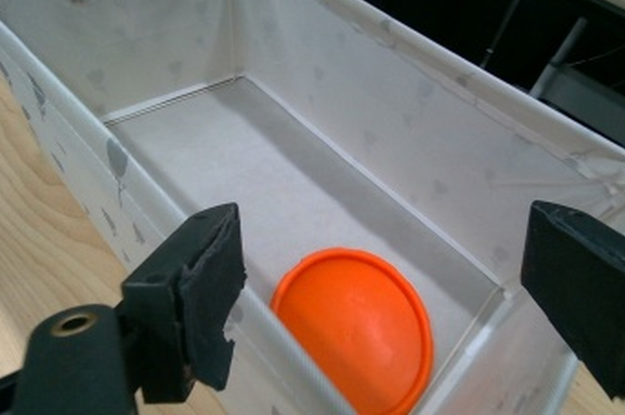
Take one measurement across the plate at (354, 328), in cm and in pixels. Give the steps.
Real size: about 14.7 cm
Opposite edges: (307, 257), (422, 394)
Size in pixels = sqrt((422 - 307)^2 + (394 - 257)^2) = 179 px
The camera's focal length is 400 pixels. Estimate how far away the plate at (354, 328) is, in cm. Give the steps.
Depth = focal length * real size / size in pixels = 400 * 14.7 / 179 = 32.8 cm
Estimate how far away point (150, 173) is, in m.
0.42
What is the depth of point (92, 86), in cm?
42.5
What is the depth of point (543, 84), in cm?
149.8
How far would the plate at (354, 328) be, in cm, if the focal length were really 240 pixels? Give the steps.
Depth = focal length * real size / size in pixels = 240 * 14.7 / 179 = 19.7 cm
